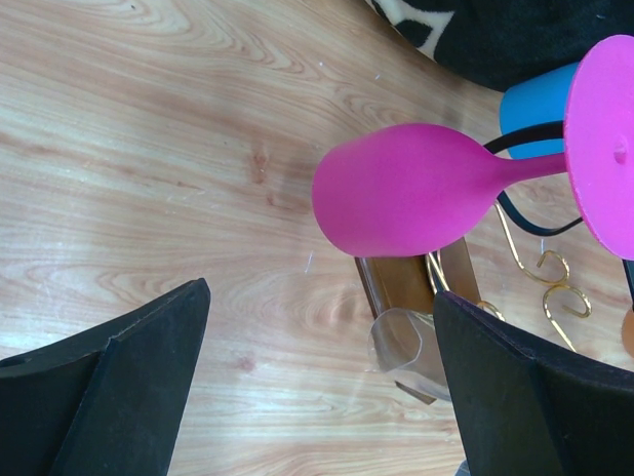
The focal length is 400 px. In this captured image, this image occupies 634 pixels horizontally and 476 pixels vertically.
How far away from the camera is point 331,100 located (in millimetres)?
380

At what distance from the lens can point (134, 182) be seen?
300 millimetres

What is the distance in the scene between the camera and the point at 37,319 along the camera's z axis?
27.2 cm

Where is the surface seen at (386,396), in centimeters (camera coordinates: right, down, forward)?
(7.1, 16.3, 40.7)

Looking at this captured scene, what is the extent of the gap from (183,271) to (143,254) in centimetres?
3.2

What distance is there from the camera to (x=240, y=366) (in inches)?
13.26

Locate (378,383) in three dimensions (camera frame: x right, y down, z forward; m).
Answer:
(0.062, 0.147, 0.402)

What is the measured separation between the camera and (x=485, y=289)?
0.48 meters

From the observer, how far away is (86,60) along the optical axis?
286mm

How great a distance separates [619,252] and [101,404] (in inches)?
6.06

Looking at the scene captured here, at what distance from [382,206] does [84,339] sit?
15.2cm

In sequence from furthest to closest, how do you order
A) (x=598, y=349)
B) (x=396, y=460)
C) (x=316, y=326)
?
(x=598, y=349) → (x=396, y=460) → (x=316, y=326)

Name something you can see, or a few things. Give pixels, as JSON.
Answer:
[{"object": "pink glass", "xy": [406, 189]}]

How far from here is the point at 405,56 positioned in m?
0.42

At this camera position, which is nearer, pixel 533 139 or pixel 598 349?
pixel 533 139

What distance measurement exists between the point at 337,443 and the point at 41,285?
0.939 ft

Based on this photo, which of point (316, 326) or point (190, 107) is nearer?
point (190, 107)

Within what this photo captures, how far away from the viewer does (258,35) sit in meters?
0.35
